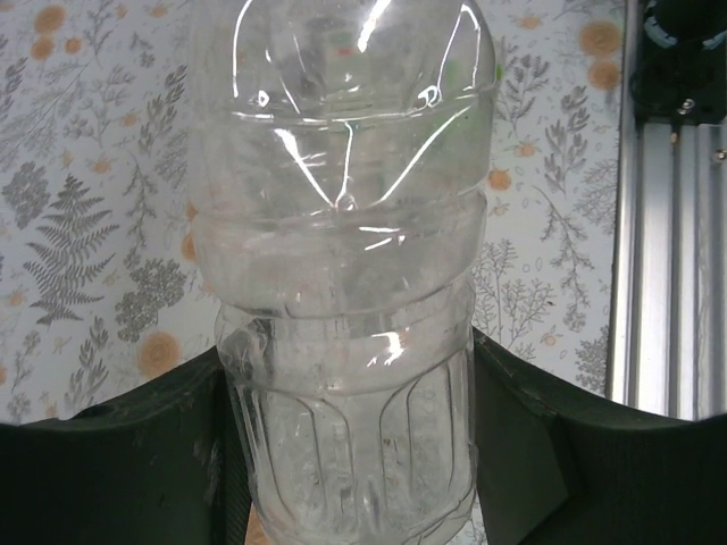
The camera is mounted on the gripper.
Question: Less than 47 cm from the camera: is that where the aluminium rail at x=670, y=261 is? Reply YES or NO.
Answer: YES

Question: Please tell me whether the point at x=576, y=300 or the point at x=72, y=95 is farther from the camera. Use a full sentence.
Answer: Of the point at x=576, y=300 and the point at x=72, y=95, the one sitting further away is the point at x=72, y=95.

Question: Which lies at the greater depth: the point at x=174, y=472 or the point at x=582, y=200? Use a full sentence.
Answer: As for the point at x=174, y=472 and the point at x=582, y=200, the farther away is the point at x=582, y=200.

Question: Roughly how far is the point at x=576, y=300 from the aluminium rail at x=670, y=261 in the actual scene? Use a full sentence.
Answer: Taking depth into account, the point at x=576, y=300 and the aluminium rail at x=670, y=261 are 8.4 cm apart.

